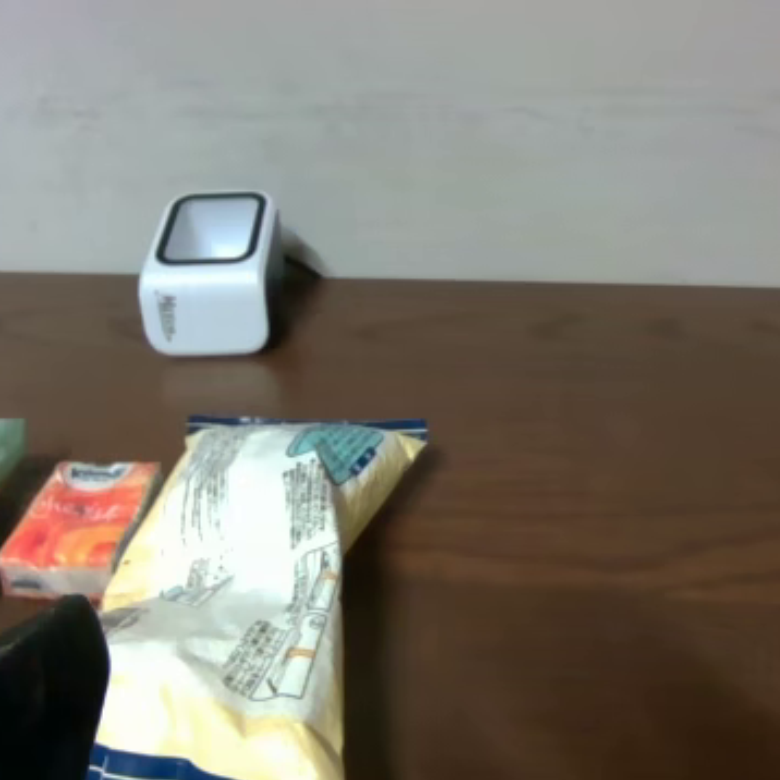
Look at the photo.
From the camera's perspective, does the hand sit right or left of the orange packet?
right
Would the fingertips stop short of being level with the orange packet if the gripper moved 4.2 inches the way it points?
yes
